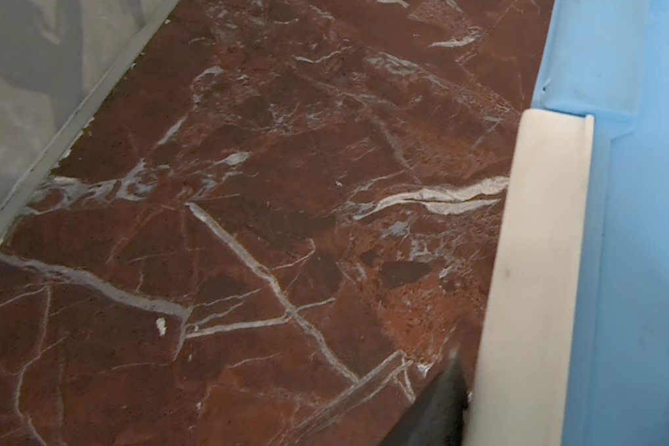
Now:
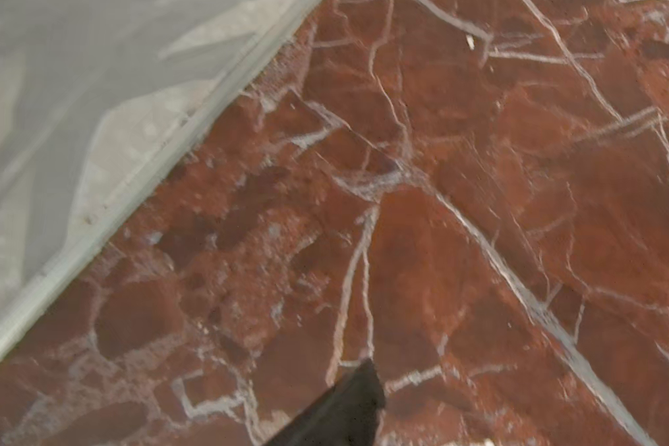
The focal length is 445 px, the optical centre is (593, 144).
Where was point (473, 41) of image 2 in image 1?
[165, 324]
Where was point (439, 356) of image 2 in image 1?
out of view
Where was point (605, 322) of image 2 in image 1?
out of view
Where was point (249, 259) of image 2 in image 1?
out of view
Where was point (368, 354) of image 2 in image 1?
out of view
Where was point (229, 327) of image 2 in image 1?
out of view
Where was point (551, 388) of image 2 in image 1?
out of view
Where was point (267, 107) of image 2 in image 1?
out of view
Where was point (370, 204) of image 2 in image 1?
out of view
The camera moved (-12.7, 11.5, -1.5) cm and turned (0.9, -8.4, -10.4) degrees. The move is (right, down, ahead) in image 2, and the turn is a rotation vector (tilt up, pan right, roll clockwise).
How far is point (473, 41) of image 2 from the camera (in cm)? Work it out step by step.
In image 1: (165, 324)
Lens distortion: small, but non-square pixels can throw off triangulation
Depth ≈ 28.1 cm
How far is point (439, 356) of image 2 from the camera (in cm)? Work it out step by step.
In image 1: out of view, so can't triangulate
Depth ≈ 21.4 cm
